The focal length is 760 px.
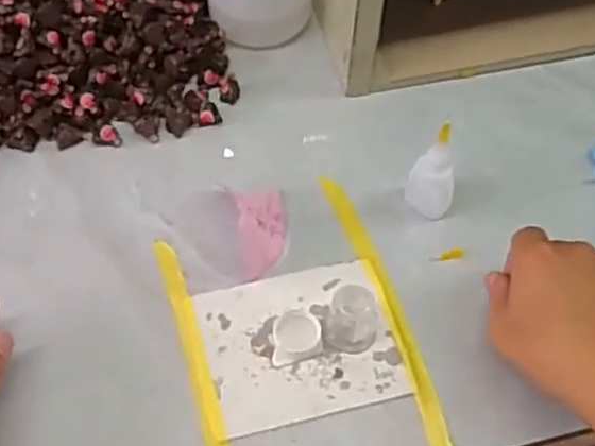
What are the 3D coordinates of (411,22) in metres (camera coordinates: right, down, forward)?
(0.102, -0.179, 0.690)

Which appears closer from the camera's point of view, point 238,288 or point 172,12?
point 238,288

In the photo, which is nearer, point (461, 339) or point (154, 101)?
point (461, 339)

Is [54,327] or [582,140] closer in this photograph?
[54,327]

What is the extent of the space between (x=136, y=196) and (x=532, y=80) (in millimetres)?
339

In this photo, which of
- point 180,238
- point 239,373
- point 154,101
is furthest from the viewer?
point 154,101

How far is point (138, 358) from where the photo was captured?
1.690ft

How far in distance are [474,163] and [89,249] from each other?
305mm

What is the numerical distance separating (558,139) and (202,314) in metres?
0.315

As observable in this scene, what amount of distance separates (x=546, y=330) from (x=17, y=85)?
438mm

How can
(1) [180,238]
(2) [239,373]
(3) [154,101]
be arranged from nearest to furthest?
(2) [239,373]
(1) [180,238]
(3) [154,101]

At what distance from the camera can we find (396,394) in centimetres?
50.6

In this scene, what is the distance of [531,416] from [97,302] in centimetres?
30.4

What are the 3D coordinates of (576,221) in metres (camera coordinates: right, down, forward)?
(0.208, -0.001, 0.585)

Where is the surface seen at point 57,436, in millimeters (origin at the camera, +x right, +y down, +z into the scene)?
(-153, 137, 481)

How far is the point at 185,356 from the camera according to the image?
1.697 feet

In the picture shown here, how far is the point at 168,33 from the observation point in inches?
25.13

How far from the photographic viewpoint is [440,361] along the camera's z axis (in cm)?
52.9

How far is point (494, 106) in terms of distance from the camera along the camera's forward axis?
0.633 meters

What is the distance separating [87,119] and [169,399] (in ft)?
0.818

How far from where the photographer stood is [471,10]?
2.274 feet

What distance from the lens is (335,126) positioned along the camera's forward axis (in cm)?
63.0

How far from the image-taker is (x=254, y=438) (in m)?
0.487
